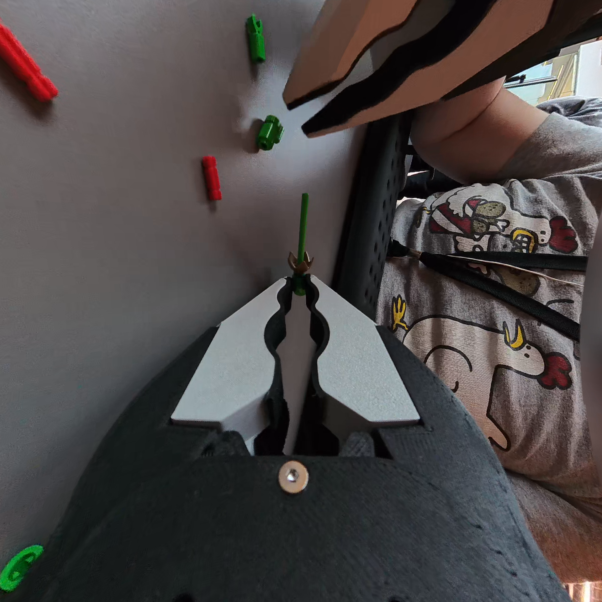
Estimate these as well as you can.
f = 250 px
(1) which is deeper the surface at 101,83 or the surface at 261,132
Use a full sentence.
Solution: Between the surface at 101,83 and the surface at 261,132, the one lying at greater depth is the surface at 261,132.
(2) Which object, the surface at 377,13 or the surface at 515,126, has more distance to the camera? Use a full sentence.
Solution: Seen from the camera, of the surface at 377,13 and the surface at 515,126 the further one is the surface at 515,126.
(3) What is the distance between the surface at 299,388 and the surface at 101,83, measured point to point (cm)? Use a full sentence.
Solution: A string stretched from the surface at 299,388 to the surface at 101,83 would measure 18.1cm.
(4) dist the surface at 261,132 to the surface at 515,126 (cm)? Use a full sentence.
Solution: Between the surface at 261,132 and the surface at 515,126, the distance is 34.0cm.
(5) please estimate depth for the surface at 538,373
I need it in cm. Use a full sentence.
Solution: Seen from the camera, the surface at 538,373 lies at a depth of 23.7cm.
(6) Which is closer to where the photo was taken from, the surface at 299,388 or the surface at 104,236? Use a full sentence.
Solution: Of the surface at 299,388 and the surface at 104,236, the shallower in depth is the surface at 104,236.
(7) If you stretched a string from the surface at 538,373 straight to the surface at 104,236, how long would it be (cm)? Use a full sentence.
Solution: A straight line from the surface at 538,373 to the surface at 104,236 would be 33.5cm long.
